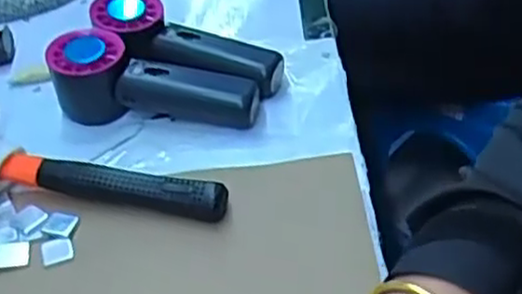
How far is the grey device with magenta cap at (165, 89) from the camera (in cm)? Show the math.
Edges: (51, 79), (255, 84)
Physical size ≈ 15.4 cm
Size in the image = √((255 - 51)² + (84 - 79)²) = 204 px
Focal length ≈ 730 px
Depth = focal length × physical size / size in the image = 730 × 15.4 / 204 = 55.1 cm
